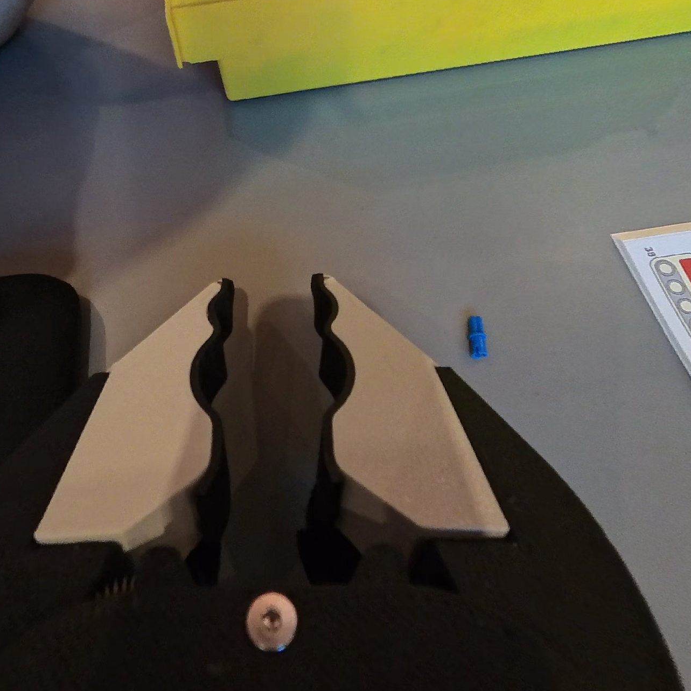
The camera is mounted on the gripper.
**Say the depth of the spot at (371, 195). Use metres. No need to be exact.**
0.19m.

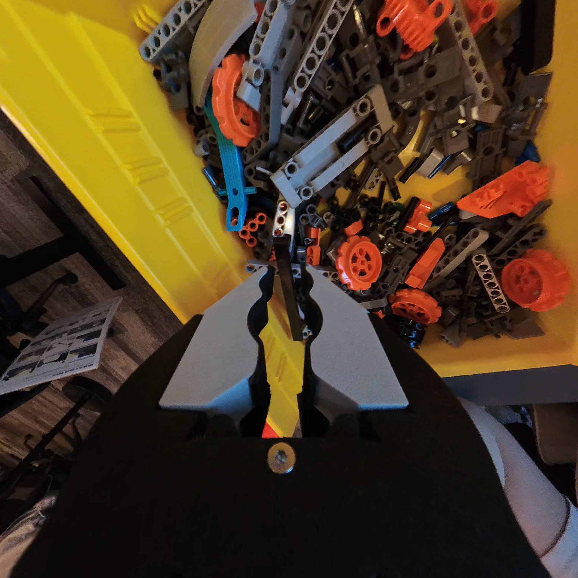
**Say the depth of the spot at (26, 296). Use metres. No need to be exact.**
1.45m.

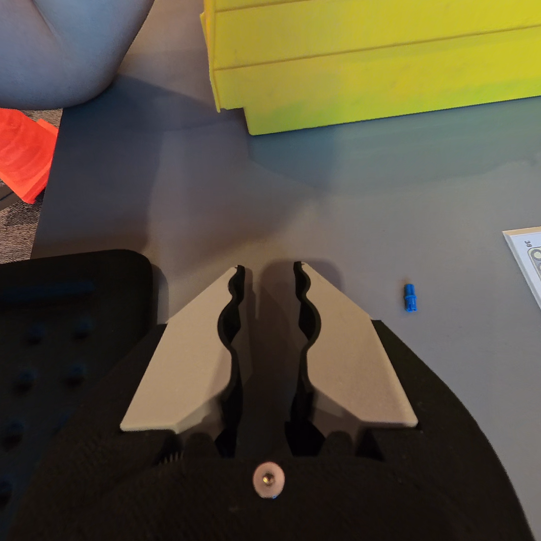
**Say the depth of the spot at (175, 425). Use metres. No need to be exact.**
0.06m.

